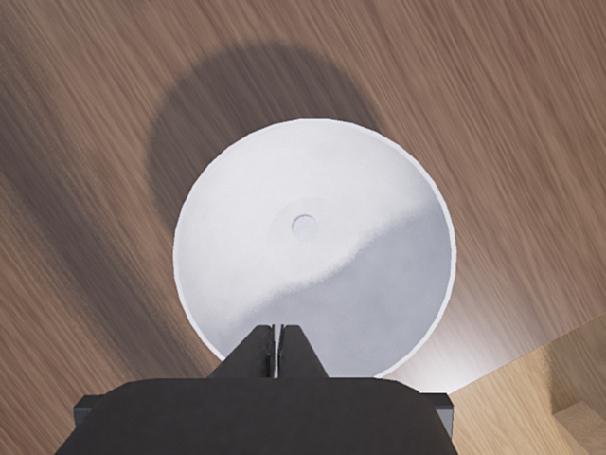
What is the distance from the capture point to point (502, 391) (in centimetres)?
109.9

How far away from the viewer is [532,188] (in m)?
0.349

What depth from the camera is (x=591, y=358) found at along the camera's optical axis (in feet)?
3.543

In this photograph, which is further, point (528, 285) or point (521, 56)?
point (528, 285)

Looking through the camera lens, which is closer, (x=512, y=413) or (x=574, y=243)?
(x=574, y=243)

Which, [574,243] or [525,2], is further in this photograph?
[574,243]

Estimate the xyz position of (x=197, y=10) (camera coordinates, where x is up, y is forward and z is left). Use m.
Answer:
(0.171, 0.327, 0.084)

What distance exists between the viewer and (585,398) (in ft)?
3.609

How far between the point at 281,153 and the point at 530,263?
237mm

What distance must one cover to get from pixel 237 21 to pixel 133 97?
10.5cm

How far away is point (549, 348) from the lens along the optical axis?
1076 mm

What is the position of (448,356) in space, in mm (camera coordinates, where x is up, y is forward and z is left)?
(-118, 376, -133)

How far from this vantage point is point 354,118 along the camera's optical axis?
340 mm

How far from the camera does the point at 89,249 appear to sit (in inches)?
14.24

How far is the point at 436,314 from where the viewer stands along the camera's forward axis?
0.958 ft

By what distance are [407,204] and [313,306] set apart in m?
0.120

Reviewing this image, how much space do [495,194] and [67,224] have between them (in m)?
0.369

